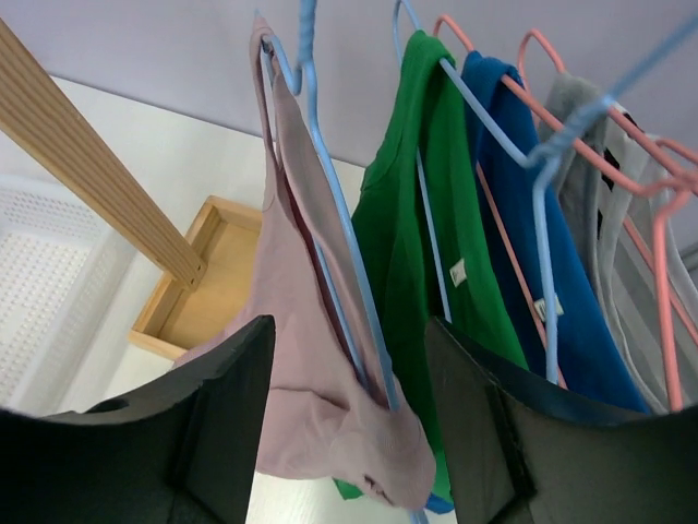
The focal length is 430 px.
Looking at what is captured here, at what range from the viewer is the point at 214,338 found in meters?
0.563

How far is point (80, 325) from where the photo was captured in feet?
1.848

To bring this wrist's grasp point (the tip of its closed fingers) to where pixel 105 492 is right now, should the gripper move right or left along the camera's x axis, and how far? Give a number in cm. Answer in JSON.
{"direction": "left", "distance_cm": 3.0}

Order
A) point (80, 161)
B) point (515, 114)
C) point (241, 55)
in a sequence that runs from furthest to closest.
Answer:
point (241, 55) > point (80, 161) > point (515, 114)

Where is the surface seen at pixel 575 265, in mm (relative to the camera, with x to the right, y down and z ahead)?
(114, 0, 218)

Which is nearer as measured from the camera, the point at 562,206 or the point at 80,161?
the point at 562,206

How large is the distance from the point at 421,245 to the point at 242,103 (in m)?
0.510

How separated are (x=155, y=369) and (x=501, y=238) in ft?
1.651

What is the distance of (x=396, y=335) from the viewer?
0.367 metres

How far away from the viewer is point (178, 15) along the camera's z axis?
0.567 metres

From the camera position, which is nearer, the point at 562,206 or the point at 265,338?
the point at 265,338

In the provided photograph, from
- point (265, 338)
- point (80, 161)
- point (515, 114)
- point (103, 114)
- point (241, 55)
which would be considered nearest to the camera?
point (265, 338)

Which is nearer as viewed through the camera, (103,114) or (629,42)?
(629,42)

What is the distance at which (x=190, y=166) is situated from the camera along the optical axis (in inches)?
28.28

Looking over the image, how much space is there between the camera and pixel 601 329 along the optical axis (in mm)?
208

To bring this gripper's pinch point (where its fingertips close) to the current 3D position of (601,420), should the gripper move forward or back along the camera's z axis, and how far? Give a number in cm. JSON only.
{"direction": "back", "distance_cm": 8.7}

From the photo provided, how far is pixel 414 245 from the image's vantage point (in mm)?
308

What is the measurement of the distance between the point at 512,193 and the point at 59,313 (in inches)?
20.32

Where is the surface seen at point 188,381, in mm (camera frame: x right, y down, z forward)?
(-34, 23, 87)

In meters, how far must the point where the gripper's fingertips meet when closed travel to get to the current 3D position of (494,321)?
0.109

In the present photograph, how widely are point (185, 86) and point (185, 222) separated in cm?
22.5

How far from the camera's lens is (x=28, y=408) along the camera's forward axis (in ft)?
1.664

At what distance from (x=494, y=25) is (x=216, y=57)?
39.0cm

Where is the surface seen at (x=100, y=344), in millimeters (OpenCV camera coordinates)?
(-353, 109, 592)

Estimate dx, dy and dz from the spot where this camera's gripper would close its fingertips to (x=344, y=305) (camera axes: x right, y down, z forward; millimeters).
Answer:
(-3, 2, 89)

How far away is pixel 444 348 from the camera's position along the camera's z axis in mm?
117

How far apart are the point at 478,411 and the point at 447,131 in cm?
20.6
